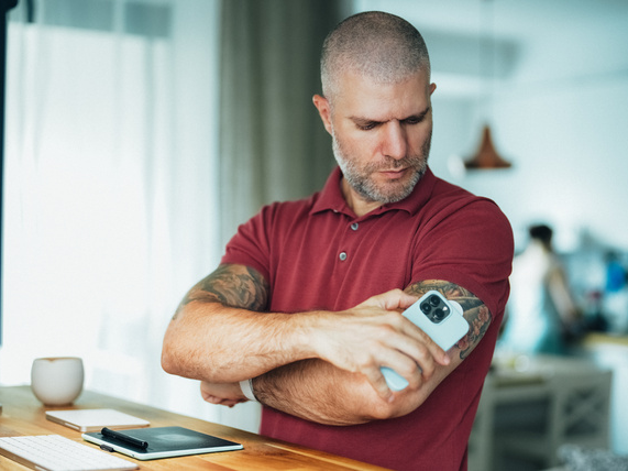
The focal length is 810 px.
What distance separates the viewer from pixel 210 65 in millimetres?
3162

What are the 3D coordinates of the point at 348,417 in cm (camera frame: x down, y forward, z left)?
(30, 132, -6)

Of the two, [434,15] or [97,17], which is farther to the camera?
[434,15]

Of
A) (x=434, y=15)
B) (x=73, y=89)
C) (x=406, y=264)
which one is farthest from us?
(x=434, y=15)

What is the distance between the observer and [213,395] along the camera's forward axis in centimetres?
153

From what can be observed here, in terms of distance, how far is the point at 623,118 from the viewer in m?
5.30

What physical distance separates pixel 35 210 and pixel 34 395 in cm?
124

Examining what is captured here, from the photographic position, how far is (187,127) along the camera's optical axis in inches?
123

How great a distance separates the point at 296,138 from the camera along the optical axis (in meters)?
3.27

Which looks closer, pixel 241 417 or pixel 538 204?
pixel 241 417

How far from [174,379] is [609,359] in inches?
134

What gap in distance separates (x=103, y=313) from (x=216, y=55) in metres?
1.08

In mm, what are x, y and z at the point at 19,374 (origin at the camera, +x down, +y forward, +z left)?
(477, 2760, 1010)

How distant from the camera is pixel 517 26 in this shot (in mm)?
5655

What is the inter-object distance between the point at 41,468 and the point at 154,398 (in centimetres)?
203

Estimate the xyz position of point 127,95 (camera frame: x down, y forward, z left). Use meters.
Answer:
(-0.52, 3.00, 0.70)

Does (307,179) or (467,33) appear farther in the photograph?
(467,33)

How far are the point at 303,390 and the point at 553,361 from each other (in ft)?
12.5

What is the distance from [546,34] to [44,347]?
4.41 m

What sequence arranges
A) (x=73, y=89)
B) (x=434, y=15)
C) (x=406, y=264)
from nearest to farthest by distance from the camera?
(x=406, y=264), (x=73, y=89), (x=434, y=15)

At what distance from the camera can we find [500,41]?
6.03 m

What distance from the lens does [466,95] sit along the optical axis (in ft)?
22.0

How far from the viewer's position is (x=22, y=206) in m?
2.74
